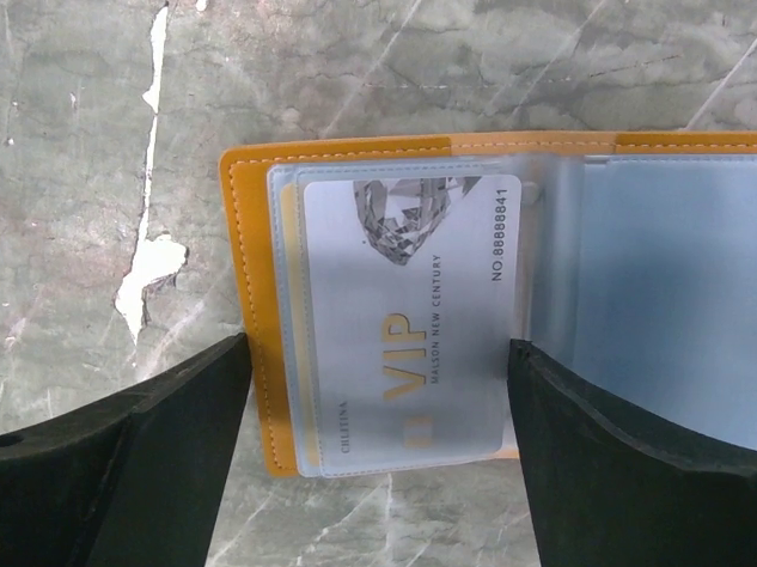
How far in front of the tool tip does the pale VIP card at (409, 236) sit along the approach axis, ignoring sideways offset?
Approximately 0.9 centimeters.

how far is the pale VIP card off the gripper centerline, left or right?
Right 0.9 centimeters.

